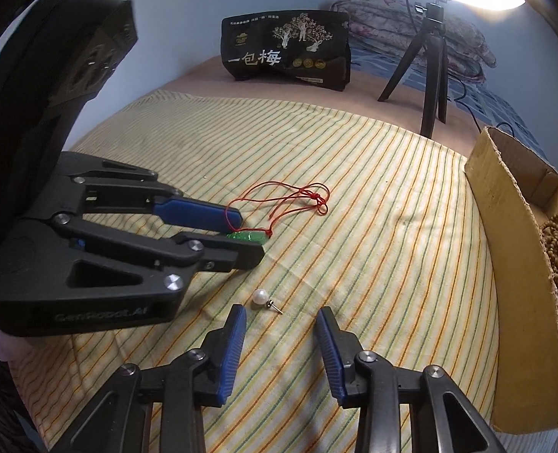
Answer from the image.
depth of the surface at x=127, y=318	0.061 m
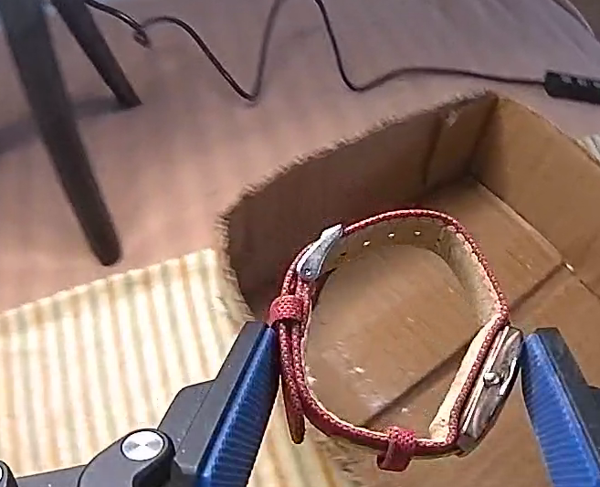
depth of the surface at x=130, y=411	0.228 m
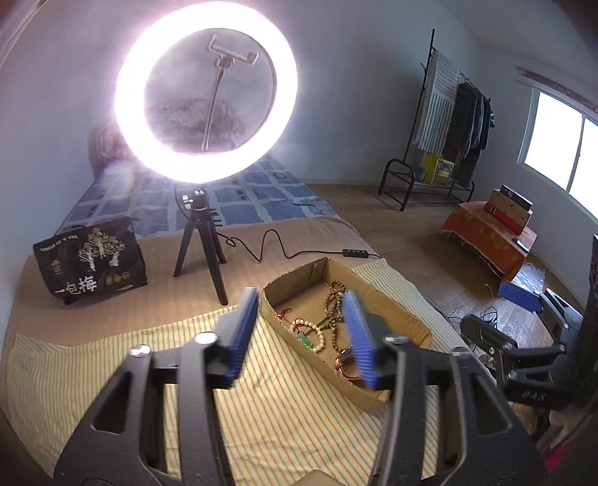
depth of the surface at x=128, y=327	0.293 m
